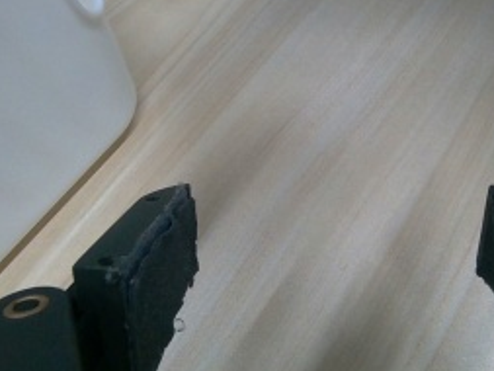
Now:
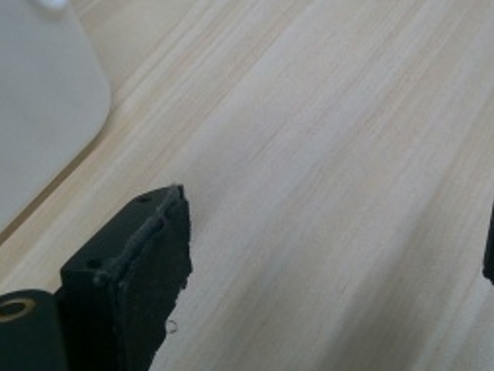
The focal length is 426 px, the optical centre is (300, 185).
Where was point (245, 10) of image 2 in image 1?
[254, 16]
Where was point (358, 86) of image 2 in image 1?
[358, 84]
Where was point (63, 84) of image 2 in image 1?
[94, 83]
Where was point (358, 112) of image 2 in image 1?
[358, 107]
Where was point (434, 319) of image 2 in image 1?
[427, 292]
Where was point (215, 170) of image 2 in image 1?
[228, 161]
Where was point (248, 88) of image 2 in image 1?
[258, 87]
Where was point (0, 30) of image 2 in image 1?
[45, 35]
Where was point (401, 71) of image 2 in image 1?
[398, 69]
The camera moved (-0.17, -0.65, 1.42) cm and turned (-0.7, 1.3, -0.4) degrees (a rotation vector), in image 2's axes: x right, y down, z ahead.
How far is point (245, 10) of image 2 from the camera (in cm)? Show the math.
Match in image 1: (254, 16)
Lens distortion: small
Without the rotation = (254, 16) rotated by (0.7, -1.3, 0.4) degrees = (245, 9)
Disparity in y = 9 − 10 = -1 px, too small to triangulate
Depth ≈ 17.9 cm
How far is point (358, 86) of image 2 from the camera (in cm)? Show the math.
Match in image 1: (358, 84)
Lens distortion: small
Without the rotation = (358, 84) rotated by (0.7, -1.3, 0.4) degrees = (349, 79)
Disparity in x = 349 − 358 = -9 px, too small to triangulate
Depth ≈ 16.2 cm
